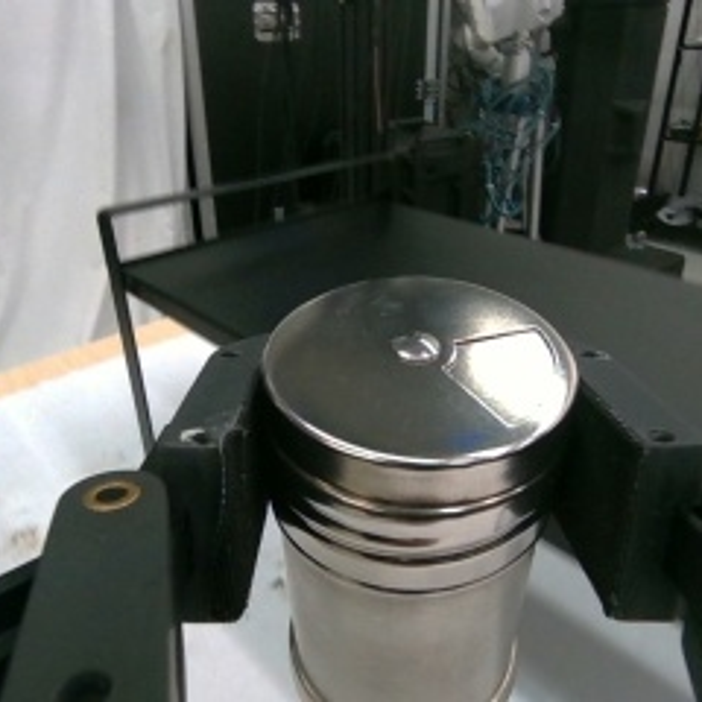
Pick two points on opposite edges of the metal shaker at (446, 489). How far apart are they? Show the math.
Real size ≈ 3.6 cm
Opposite edges: (273, 489), (548, 489)
Apparent size = 548 - 273 = 275 px
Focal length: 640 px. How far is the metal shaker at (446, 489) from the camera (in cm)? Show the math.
Depth = focal length × real size / apparent size = 640 × 3.6 / 275 = 8.4 cm
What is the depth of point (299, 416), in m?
0.078
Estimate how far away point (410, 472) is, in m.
0.072
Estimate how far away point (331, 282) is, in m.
0.323
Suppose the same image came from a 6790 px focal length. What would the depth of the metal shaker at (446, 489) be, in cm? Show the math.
Depth = focal length × real size / apparent size = 6790 × 3.6 / 275 = 88.9 cm
